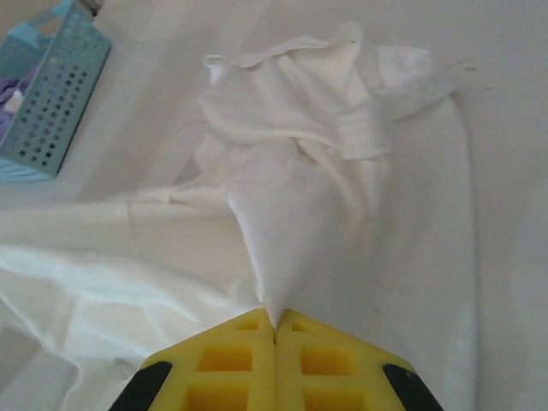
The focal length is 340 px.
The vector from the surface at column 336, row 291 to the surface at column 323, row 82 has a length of 19.9 centimetres.
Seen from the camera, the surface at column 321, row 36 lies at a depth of 36.2 centimetres.
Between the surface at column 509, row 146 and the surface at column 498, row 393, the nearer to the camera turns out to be the surface at column 498, row 393.
